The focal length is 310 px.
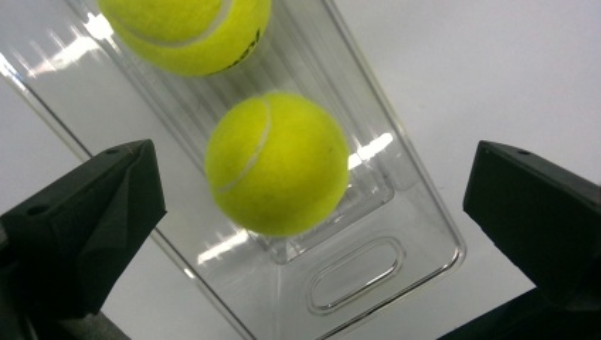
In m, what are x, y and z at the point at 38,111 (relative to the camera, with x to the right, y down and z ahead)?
(-0.141, -0.032, 0.165)

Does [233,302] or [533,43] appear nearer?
[533,43]

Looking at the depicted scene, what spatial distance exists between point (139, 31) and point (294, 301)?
140 millimetres

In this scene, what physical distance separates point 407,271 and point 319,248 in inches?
2.67

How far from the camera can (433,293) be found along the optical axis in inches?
8.66

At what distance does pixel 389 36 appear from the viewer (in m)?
0.17

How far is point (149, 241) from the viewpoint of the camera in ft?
0.63

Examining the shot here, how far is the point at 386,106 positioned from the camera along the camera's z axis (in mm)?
179

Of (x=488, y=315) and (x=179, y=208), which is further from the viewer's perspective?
(x=488, y=315)

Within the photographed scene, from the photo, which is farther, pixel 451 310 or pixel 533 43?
pixel 451 310

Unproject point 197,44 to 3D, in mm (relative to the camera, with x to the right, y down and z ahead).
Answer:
(-36, -44, 109)

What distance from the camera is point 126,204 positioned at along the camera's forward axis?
7.2 cm

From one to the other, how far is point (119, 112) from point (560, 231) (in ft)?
0.62

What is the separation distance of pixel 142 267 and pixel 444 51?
0.737 ft

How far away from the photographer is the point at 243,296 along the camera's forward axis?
198mm

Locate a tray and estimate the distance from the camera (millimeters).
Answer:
[386,264], 150 millimeters

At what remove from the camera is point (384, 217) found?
0.641 ft

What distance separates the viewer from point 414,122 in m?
0.18
